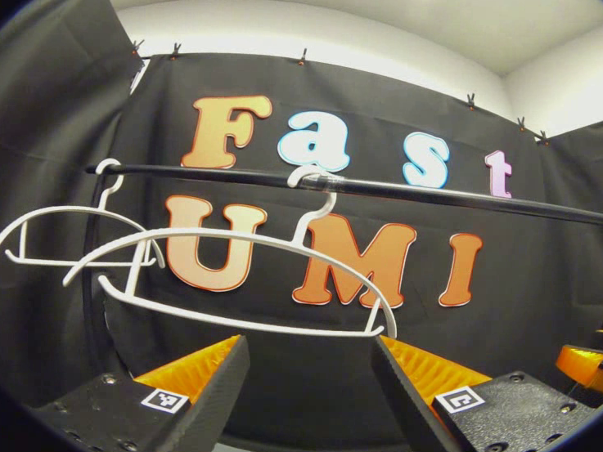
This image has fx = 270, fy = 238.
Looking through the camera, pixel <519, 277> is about 27.1 in away.
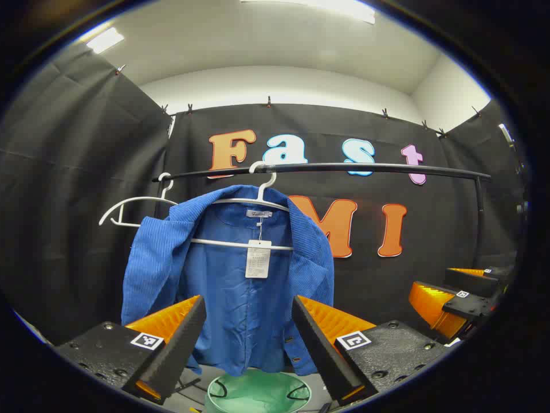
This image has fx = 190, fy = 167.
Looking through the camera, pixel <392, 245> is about 30.8 in away.
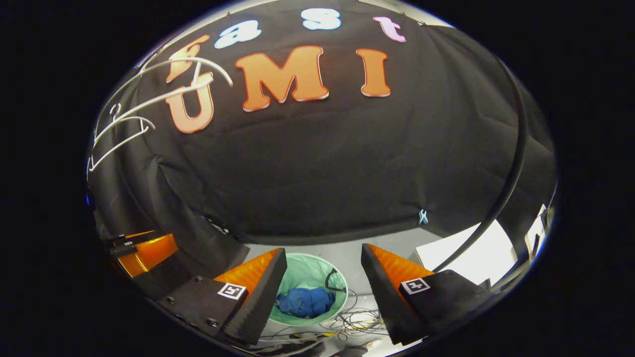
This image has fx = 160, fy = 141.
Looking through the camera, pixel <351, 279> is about 34.8 in away.
